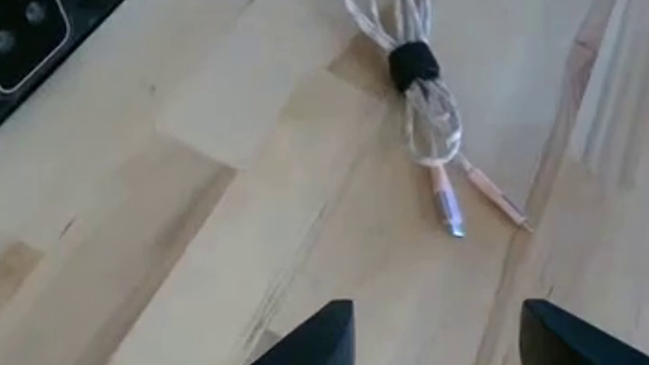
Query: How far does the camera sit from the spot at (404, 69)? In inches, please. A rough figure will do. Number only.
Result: 11
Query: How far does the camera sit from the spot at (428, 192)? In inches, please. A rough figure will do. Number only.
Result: 11
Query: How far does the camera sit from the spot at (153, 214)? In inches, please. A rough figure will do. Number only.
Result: 10
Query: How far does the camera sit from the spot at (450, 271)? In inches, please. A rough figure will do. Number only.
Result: 10
